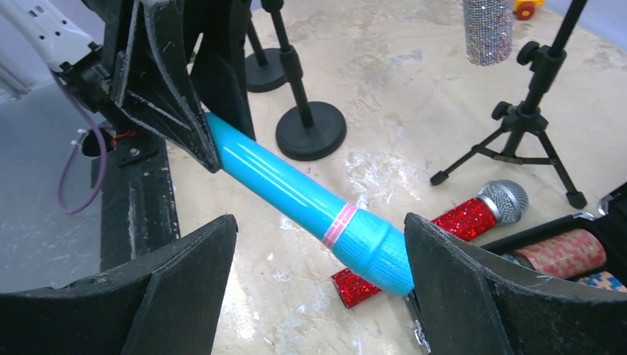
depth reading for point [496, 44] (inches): 11.4
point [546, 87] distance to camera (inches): 11.8
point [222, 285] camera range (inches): 5.1
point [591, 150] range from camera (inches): 15.6
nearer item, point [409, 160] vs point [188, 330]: point [188, 330]
